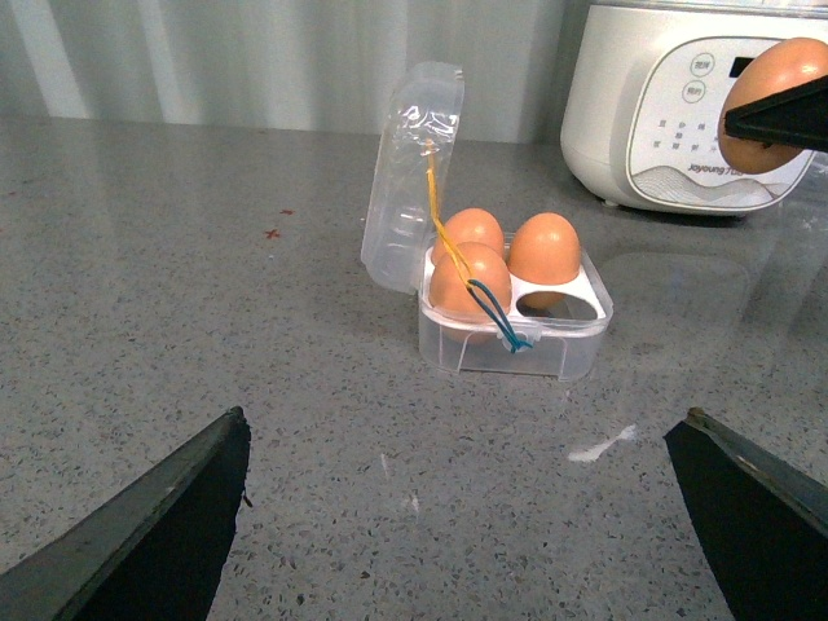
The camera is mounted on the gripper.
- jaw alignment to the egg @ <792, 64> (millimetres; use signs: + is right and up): (146, 55)
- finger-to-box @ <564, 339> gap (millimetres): 166
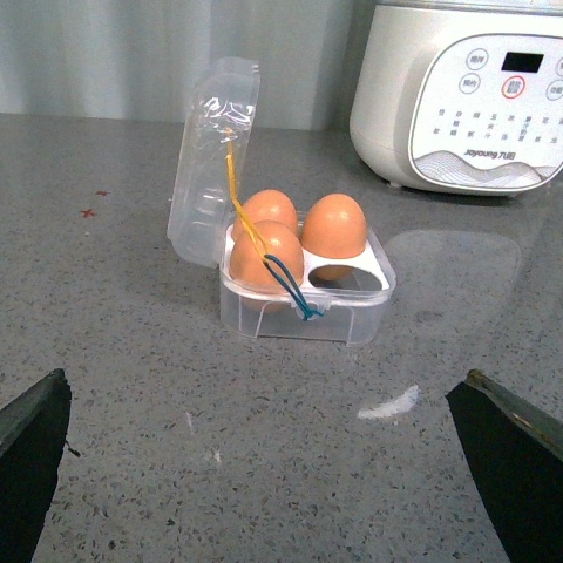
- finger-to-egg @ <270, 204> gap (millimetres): 203
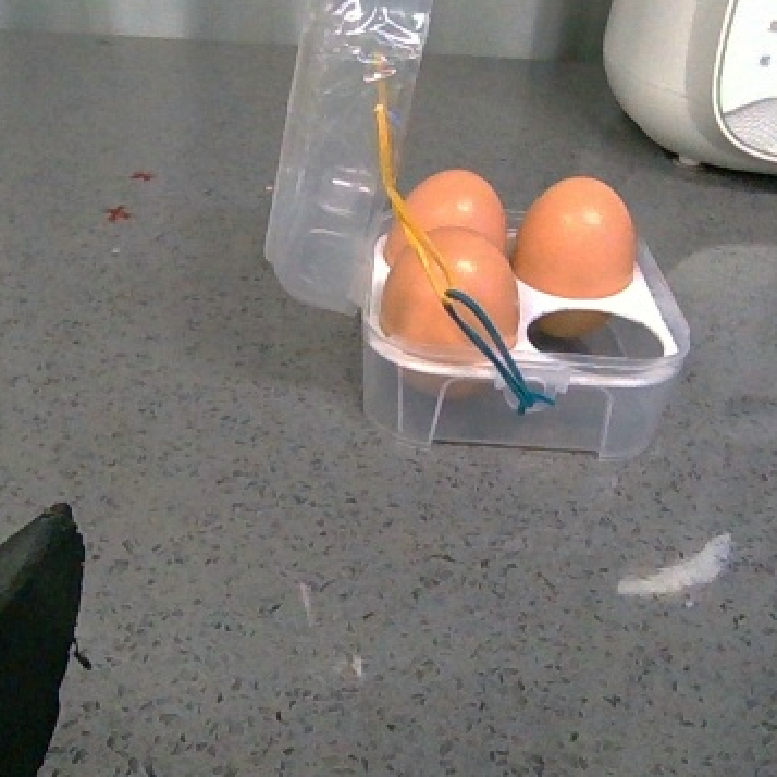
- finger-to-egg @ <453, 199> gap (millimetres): 202
